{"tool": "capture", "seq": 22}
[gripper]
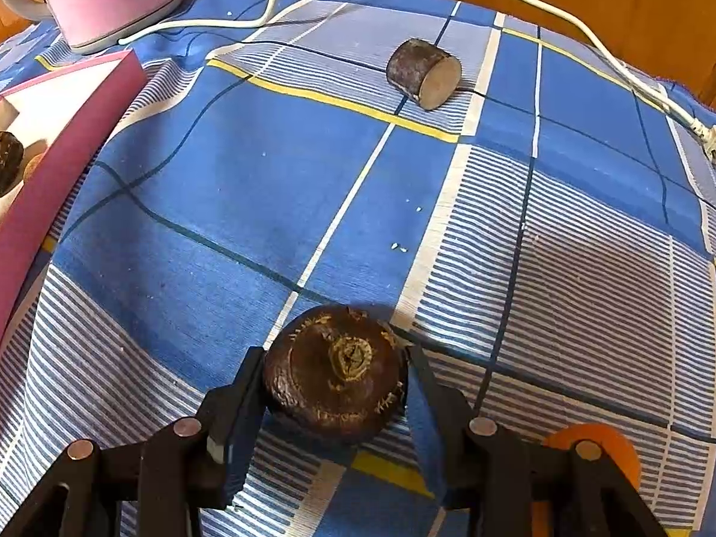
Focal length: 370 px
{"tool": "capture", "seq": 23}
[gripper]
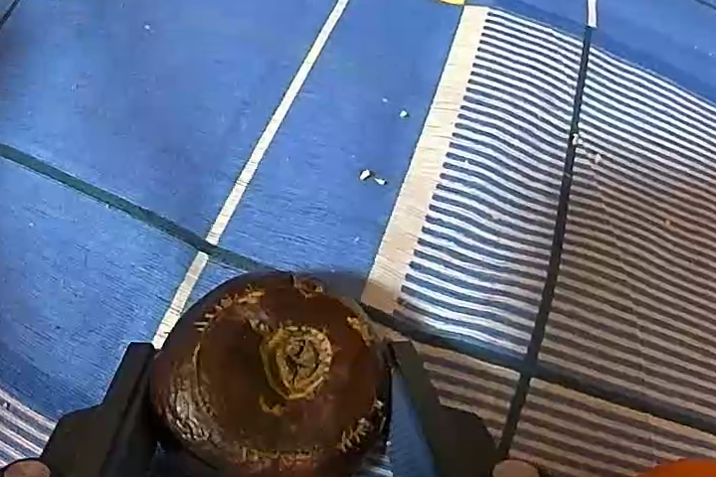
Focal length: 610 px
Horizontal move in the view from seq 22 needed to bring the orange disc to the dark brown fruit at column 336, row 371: left.
